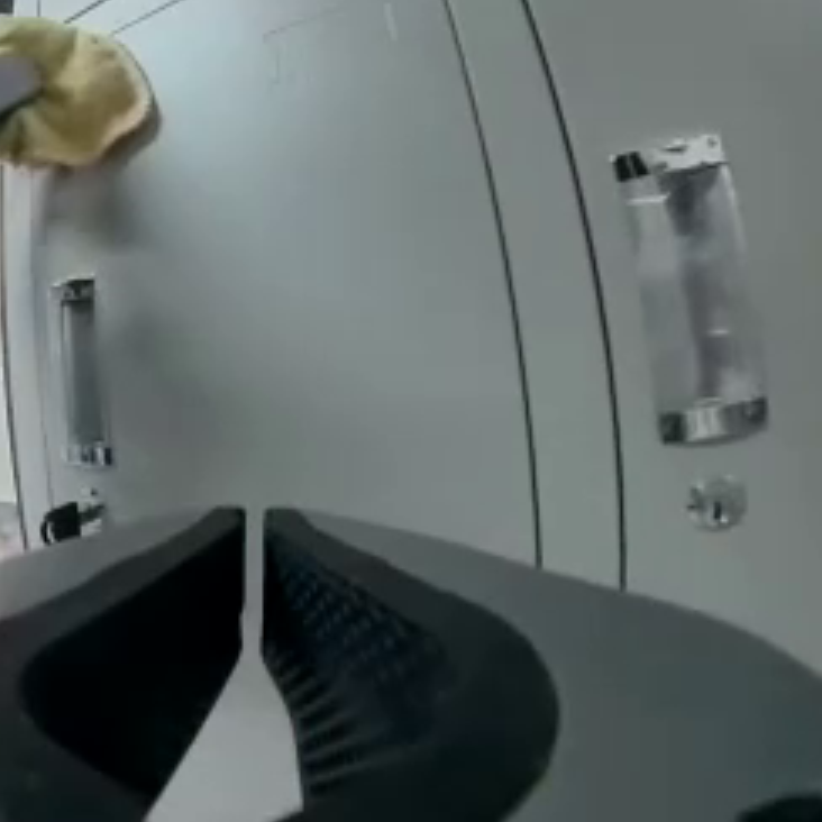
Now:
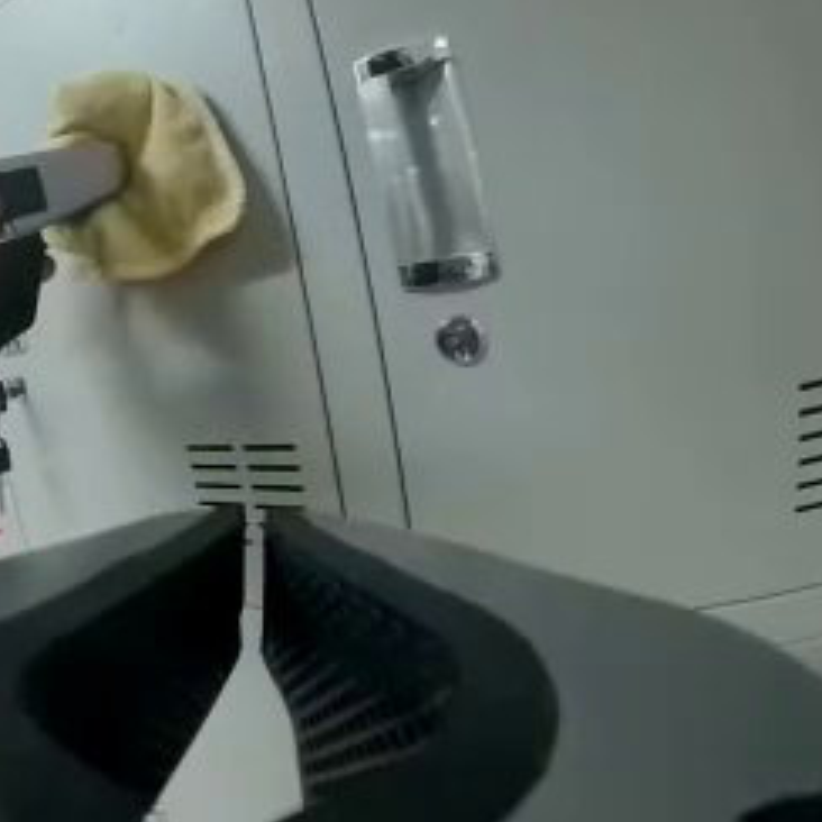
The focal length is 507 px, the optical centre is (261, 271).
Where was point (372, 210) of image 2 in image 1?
[625, 330]
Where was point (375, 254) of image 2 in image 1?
[626, 384]
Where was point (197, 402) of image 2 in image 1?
hidden
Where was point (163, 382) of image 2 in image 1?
hidden
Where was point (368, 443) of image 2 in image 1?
hidden
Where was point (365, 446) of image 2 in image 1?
hidden
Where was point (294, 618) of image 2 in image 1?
on the gripper
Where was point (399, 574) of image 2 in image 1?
on the gripper
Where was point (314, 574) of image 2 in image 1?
on the gripper
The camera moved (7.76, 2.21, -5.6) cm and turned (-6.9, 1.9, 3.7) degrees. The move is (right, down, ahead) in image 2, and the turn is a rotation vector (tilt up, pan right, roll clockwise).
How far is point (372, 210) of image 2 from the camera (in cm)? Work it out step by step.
In image 1: (625, 330)
Lens distortion: too large to triangulate
Depth by eye ~ 22.3 cm
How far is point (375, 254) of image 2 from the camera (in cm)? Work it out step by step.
In image 1: (626, 384)
Lens distortion: too large to triangulate
Depth by eye ~ 22.3 cm
